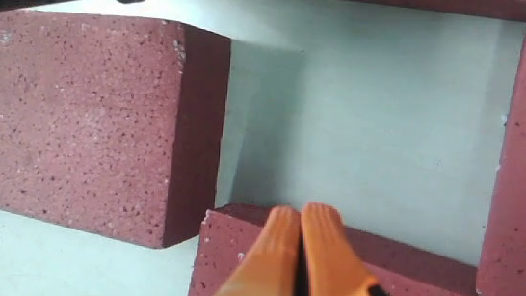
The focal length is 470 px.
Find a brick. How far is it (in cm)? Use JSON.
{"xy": [112, 101], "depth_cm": 25.6}
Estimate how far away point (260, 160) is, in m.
0.278
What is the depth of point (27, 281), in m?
0.339
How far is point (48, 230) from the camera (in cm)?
33.4
